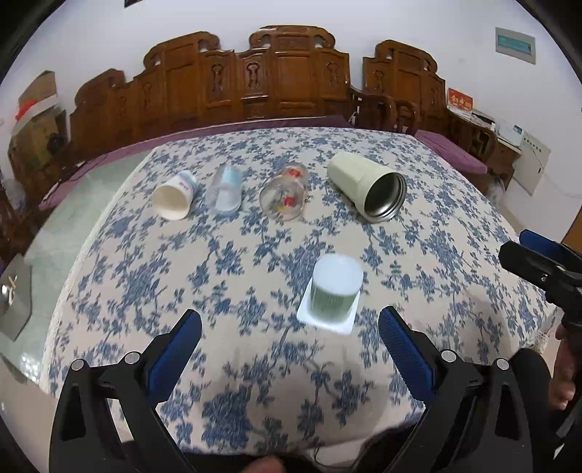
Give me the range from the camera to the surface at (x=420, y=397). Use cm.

about 6.0cm

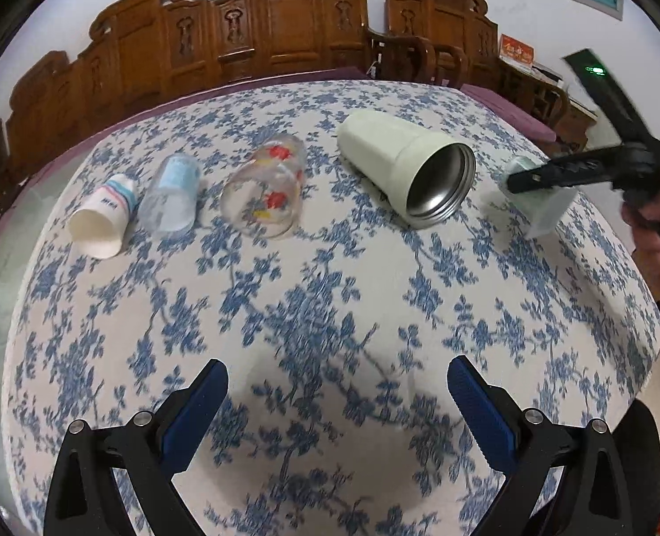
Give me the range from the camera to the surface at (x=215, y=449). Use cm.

about 13.7cm

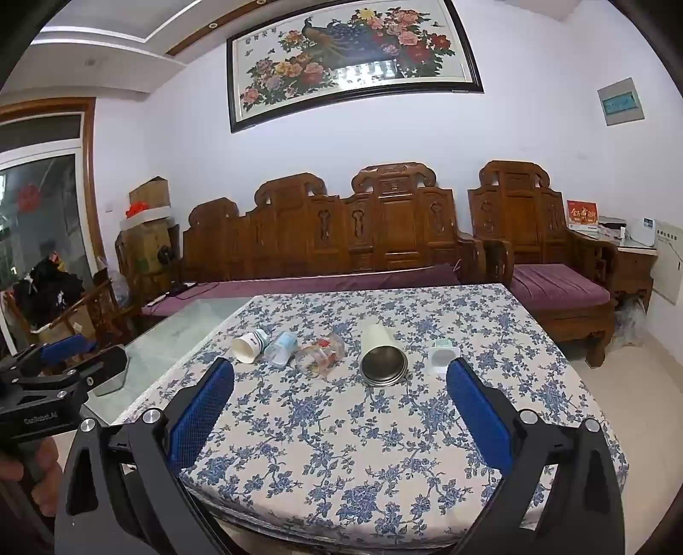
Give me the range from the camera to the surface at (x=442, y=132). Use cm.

about 134.6cm

